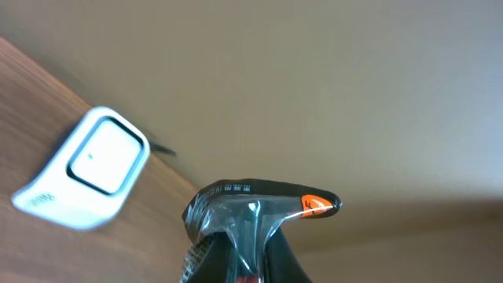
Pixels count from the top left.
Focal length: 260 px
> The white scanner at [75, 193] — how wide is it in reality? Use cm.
About 9.3 centimetres across.
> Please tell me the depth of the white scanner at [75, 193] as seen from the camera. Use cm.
Maybe 26.8 centimetres.
